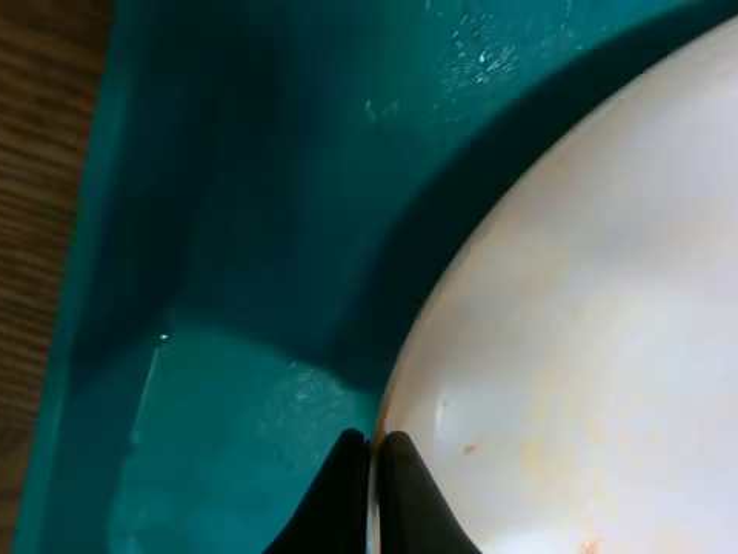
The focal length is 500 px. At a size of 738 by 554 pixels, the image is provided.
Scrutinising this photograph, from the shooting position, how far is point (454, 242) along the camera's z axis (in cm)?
9.9

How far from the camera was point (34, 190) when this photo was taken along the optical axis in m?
0.091

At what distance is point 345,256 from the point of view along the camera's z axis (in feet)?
0.323

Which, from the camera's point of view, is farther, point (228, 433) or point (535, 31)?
point (228, 433)

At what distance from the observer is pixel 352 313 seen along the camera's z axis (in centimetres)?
10.3

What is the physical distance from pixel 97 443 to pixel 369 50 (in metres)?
0.101

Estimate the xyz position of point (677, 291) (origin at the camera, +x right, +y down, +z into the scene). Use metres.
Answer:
(0.066, 0.003, 0.106)

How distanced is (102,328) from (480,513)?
9.3 cm

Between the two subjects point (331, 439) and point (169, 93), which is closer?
point (169, 93)

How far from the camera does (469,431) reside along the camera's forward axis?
4.34 inches

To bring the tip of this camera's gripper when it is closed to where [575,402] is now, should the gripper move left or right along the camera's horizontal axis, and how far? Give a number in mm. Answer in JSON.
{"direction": "right", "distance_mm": 47}

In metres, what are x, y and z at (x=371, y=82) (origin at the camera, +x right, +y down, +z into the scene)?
(0.000, -0.034, 0.088)

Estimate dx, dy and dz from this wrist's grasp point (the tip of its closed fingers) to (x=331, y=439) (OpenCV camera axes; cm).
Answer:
(-0.9, 0.3, 1.8)

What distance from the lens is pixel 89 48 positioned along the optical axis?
0.084 m

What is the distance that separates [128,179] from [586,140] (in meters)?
0.085

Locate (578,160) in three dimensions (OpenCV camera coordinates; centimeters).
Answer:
(4.0, -2.2, 9.4)

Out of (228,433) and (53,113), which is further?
(228,433)

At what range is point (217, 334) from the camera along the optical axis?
0.103 meters

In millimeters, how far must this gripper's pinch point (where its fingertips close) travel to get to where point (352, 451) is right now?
14

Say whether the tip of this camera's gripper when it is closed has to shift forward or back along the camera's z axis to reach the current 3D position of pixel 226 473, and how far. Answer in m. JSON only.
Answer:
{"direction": "forward", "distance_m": 0.020}

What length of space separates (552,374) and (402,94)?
0.067m

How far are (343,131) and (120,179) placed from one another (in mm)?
42

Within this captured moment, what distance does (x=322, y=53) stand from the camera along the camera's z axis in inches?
3.37

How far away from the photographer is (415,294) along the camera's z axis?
102 millimetres
